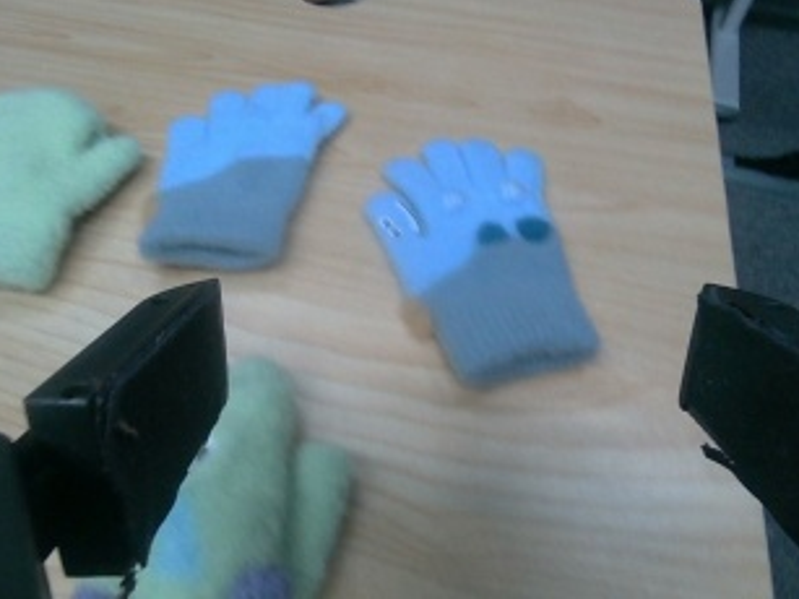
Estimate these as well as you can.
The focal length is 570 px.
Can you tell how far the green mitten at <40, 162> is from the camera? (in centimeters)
24.9 centimeters.
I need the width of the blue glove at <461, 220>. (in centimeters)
6.8 centimeters.
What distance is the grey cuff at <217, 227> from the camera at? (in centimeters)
22.9 centimeters.
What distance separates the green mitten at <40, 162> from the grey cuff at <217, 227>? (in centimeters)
9.3 centimeters.
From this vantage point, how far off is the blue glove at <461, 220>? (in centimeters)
24.7 centimeters.
